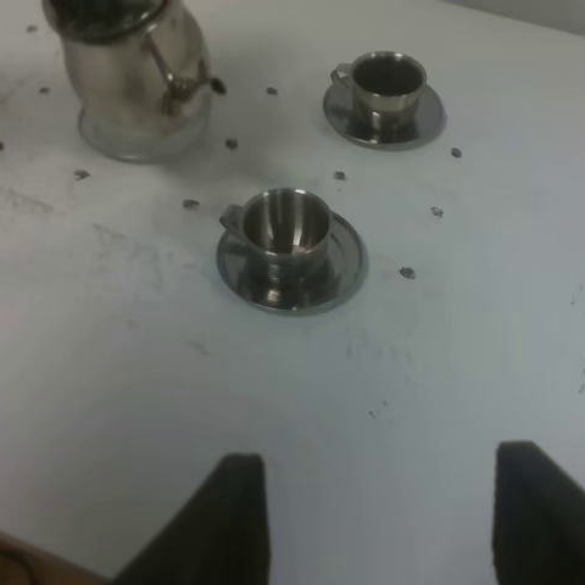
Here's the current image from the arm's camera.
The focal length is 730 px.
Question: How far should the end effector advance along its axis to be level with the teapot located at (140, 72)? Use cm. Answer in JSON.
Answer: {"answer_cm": 38.0}

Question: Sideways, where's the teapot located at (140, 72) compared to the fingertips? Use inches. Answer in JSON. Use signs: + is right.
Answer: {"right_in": -5.1}

